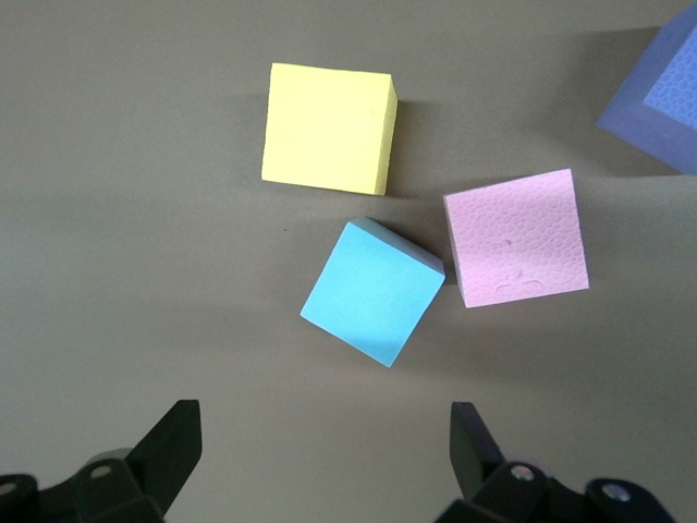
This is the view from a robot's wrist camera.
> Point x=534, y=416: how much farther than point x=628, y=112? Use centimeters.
7.6
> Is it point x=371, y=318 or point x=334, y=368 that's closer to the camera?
point x=371, y=318
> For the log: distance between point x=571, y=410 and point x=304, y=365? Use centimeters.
18.5
